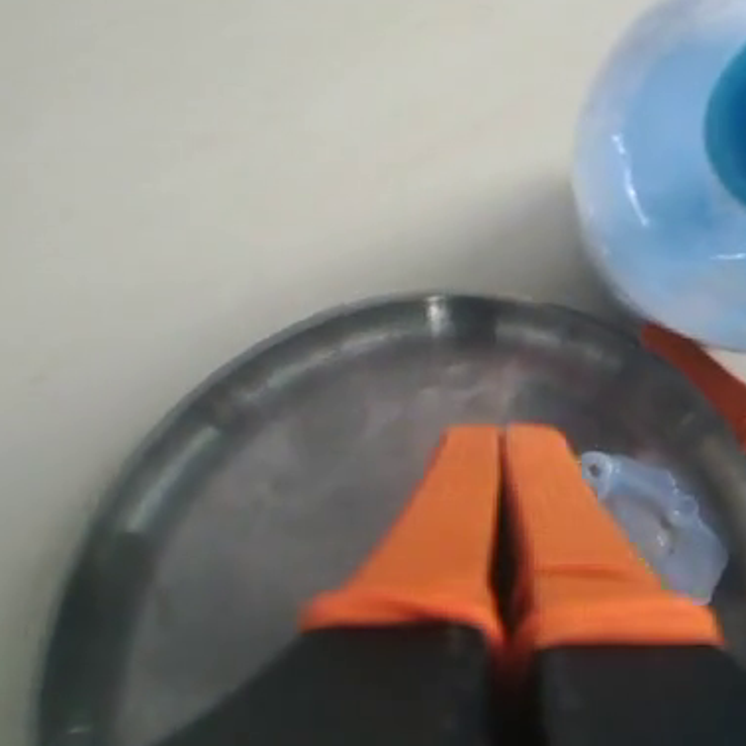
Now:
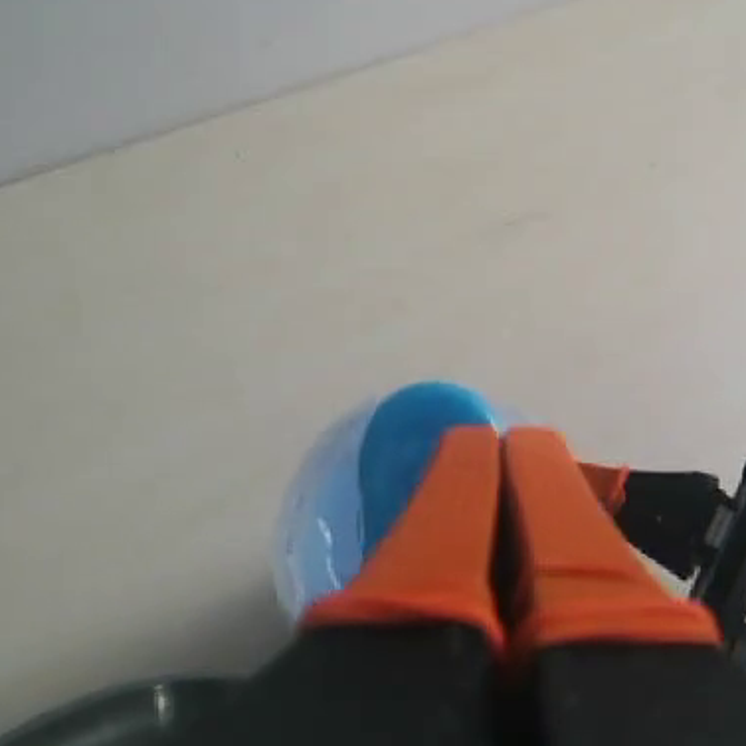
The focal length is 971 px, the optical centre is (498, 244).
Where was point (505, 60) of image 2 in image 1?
out of view
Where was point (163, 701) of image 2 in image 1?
[436, 312]
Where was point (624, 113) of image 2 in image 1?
out of view
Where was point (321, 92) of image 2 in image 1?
out of view
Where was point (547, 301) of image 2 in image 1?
out of view
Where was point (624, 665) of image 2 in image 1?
on the gripper
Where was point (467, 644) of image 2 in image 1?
on the gripper
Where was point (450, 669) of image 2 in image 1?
on the gripper
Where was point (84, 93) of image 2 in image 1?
out of view
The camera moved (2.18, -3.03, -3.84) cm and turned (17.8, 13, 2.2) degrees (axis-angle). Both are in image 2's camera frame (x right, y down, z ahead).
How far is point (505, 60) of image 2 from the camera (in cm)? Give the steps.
Match in image 1: out of view, so can't triangulate
Estimated depth ≈ 63.8 cm
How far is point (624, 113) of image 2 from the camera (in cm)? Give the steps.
Match in image 1: out of view, so can't triangulate
Estimated depth ≈ 63.5 cm
